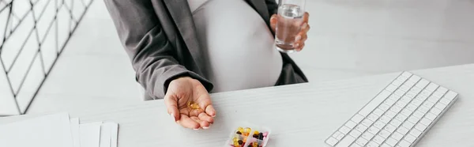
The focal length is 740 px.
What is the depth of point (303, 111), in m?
1.559
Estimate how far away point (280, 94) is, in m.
1.609
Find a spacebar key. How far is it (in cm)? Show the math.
Position in the image: (374, 103)
Opposite edges: (360, 114), (388, 91)
Size in pixels = sqrt((388 - 360)**2 + (114 - 91)**2) = 36 px
Real size ~ 7.6 cm
Depth = focal length * real size / size in pixels = 740 * 7.6 / 36 = 156.2 cm
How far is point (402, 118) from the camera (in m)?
1.527
